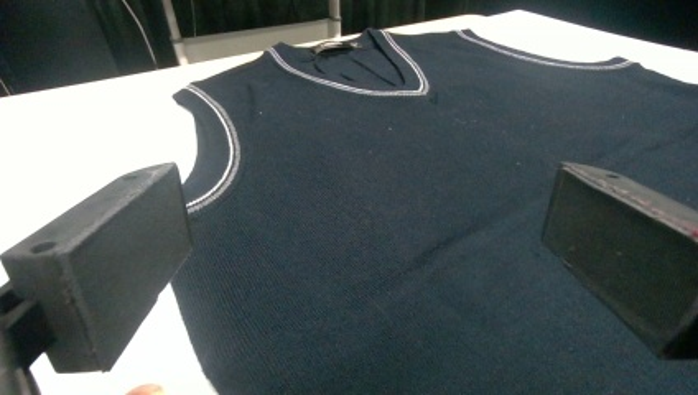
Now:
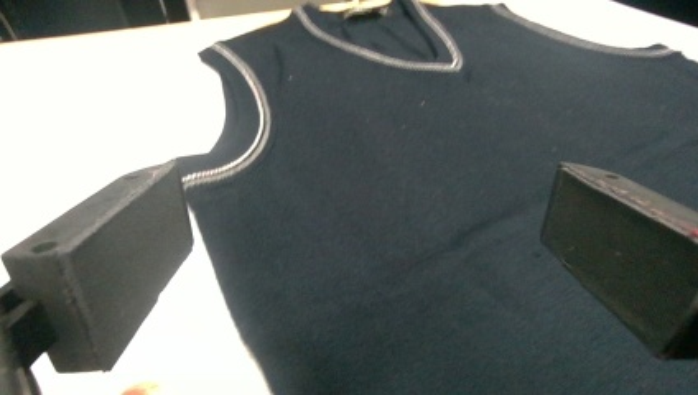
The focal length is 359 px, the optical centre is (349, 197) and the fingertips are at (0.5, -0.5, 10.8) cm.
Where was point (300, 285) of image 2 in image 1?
[261, 313]
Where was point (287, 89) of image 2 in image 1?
[257, 123]
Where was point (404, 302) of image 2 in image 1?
[367, 324]
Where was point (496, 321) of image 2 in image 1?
[461, 338]
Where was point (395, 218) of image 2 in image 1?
[360, 240]
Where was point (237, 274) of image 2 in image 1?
[200, 306]
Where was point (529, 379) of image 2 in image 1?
out of view
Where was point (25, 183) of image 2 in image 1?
out of view
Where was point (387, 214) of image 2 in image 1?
[352, 237]
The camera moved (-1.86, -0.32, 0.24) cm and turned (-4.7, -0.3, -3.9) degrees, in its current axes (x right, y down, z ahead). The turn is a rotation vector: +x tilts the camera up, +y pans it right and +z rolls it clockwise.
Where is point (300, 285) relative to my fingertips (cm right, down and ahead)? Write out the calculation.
Same point in image 1: (261, 313)
Lens distortion: small
Corrected for the turn = (261, 313) rotated by (4.7, 0.3, 3.9) degrees = (258, 275)
Disparity in x = 258 − 300 = -42 px
Pixels from centre = 258 − 349 = -91 px
Depth = (focal length × move right − pixels from centre × move ahead) ÷ disparity = (359 × (-1.86) − (-91) × 0.24) ÷ (-42) = (-667.74 − (-21.84)) ÷ (-42) = -645.9 ÷ (-42) = 15.4 cm
Right of the camera = (x − centre x) × depth ÷ focal length = (300 − 349) × 15.4 ÷ 359 = -2.1 cm
Down from the camera = (y − centre y) × depth ÷ focal length = (285 − 197) × 15.4 ÷ 359 = 3.8 cm
Offset = (right, down, depth) − fingertips = (-2.1, 3.8, 15.4) − (0.5, -0.5, 10.8) = (-2.6, 4.3, 4.6) cm
If I closed now, would that point be between the fingertips? no
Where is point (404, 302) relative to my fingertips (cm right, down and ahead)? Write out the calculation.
Same point in image 1: (367, 324)
Lens distortion: small
Corrected for the turn = (367, 324) rotated by (4.7, 0.3, 3.9) degrees = (361, 293)
Disparity in x = 361 − 404 = -43 px
Pixels from centre = 361 − 349 = 12 px
Depth = (focal length × move right − pixels from centre × move ahead) ÷ disparity = (359 × (-1.86) − 12 × 0.24) ÷ (-43) = (-667.74 − 2.88) ÷ (-43) = -670.62 ÷ (-43) = 15.6 cm
Right of the camera = (x − centre x) × depth ÷ focal length = (404 − 349) × 15.6 ÷ 359 = 2.4 cm
Down from the camera = (y − centre y) × depth ÷ focal length = (302 − 197) × 15.6 ÷ 359 = 4.6 cm
Offset = (right, down, depth) − fingertips = (2.4, 4.6, 15.6) − (0.5, -0.5, 10.8) = (1.9, 5.1, 4.8) cm
If I closed now, would that point be between the fingertips? no
